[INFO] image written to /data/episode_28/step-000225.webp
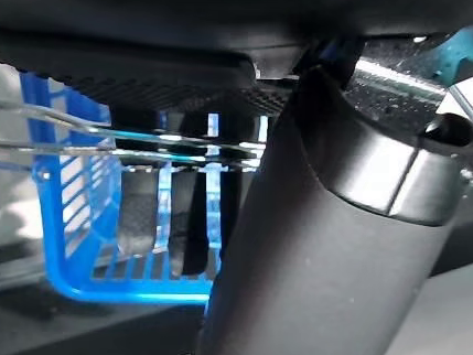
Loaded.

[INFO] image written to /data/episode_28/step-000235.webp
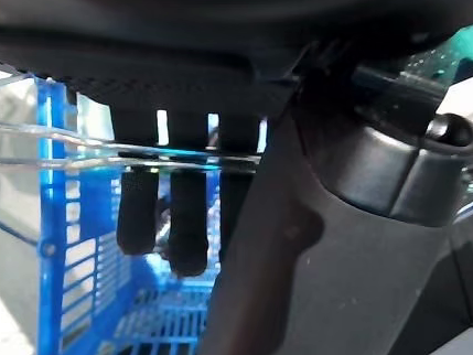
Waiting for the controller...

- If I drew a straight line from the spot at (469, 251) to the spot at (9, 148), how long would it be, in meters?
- About 0.74 metres apart.
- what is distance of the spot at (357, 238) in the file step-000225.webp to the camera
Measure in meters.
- Its depth is about 0.06 metres.
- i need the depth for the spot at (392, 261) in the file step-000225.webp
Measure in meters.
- The spot at (392, 261) in the file step-000225.webp sits about 0.06 metres away.
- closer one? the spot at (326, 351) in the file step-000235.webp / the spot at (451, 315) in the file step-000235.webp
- The spot at (326, 351) in the file step-000235.webp is closer.
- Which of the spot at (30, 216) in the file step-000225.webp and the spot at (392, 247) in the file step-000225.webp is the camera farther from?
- The spot at (30, 216) in the file step-000225.webp lies farther out.
